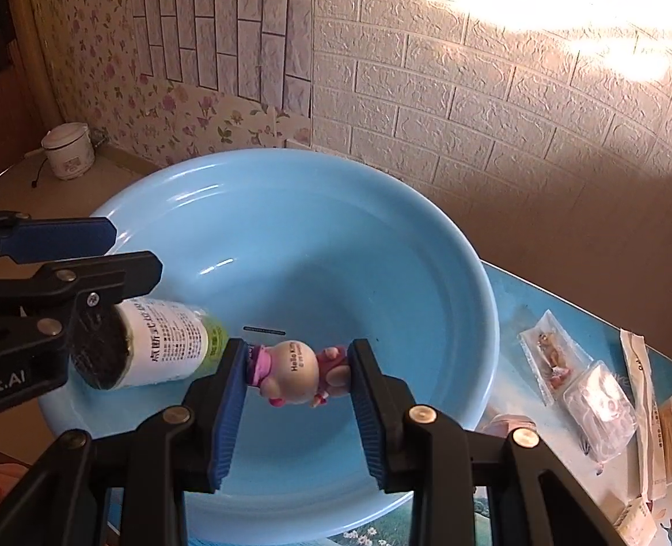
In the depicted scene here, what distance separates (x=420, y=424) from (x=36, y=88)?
2.199 metres

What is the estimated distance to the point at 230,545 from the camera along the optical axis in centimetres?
15.6

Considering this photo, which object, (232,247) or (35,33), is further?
(35,33)

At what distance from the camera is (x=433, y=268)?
0.726 feet

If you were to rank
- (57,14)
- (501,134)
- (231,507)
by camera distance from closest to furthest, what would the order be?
1. (231,507)
2. (501,134)
3. (57,14)

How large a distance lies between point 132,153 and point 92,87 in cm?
37.4

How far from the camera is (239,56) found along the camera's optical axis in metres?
0.715

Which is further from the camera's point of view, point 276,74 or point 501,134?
point 276,74

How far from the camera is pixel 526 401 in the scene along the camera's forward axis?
240 mm

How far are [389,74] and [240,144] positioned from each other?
49.5 centimetres

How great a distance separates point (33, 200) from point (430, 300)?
1.734 m

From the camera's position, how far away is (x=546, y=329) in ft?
0.893

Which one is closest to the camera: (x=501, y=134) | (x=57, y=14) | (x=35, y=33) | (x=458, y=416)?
(x=458, y=416)

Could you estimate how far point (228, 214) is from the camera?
268 mm

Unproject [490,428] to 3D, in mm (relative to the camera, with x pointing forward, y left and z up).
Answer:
(208, -107, -105)

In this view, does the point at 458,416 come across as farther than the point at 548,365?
No

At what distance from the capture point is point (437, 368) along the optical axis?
0.598 ft

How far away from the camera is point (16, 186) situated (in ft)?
3.921

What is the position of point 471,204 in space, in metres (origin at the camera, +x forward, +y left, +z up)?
(0.698, -0.289, 0.141)

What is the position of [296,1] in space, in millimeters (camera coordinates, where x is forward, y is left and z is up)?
(558, 65, 551)

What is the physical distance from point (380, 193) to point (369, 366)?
0.172 metres

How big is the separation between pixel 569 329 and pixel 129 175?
1547 millimetres

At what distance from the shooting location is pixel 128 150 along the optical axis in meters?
1.248
